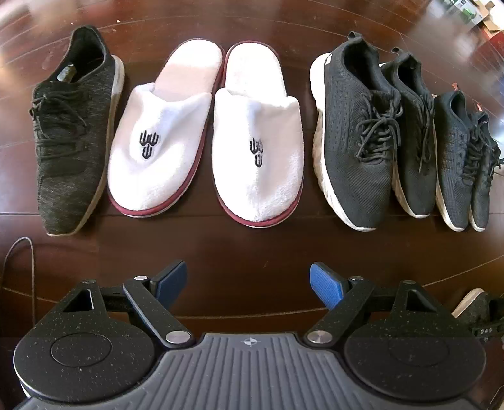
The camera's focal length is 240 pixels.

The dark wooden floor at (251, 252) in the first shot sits 27.5 cm from the camera.
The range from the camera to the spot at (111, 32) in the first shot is 29.2 cm.
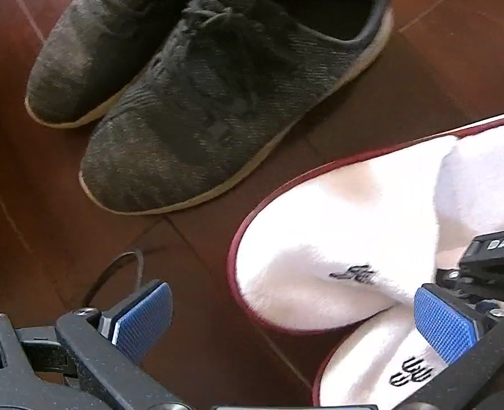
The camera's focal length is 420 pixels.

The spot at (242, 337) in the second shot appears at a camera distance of 31.4 cm.
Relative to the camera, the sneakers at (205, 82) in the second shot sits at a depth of 25.3 cm.
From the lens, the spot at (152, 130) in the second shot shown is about 27.2 cm away.
